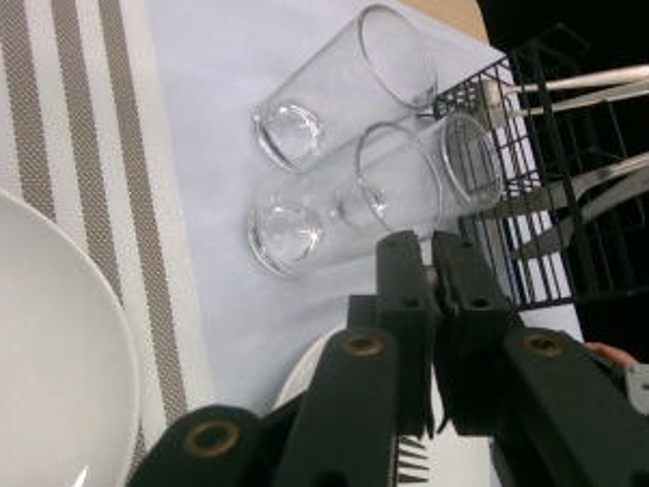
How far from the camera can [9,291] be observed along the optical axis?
0.214 metres

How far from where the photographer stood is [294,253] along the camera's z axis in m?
0.278

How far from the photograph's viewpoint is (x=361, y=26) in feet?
0.794

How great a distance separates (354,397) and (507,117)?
1.190 ft

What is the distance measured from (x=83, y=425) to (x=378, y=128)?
190 mm

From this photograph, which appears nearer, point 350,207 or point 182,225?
point 350,207

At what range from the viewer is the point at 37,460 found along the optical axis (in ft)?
0.680

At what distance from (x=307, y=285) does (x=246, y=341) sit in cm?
5.8

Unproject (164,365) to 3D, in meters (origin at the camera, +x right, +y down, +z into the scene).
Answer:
(-0.081, 0.063, 0.251)

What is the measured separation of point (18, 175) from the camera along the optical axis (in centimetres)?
23.1

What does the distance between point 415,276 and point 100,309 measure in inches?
7.13

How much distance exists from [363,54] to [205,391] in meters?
0.197

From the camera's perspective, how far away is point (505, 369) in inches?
2.72

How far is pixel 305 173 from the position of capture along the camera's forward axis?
26.0 centimetres

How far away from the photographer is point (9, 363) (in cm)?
21.1

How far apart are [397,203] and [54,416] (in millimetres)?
195

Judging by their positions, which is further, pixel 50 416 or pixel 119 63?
pixel 119 63

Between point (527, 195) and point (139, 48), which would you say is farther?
point (527, 195)

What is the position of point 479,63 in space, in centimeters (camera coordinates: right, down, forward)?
(19.5, -22.6, 56.6)

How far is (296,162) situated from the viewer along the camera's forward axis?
0.326 metres

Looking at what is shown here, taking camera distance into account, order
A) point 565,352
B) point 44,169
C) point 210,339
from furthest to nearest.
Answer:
point 210,339, point 44,169, point 565,352

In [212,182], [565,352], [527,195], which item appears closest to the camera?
[565,352]

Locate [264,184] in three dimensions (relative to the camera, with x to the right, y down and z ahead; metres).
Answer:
(-0.039, -0.039, 0.316)
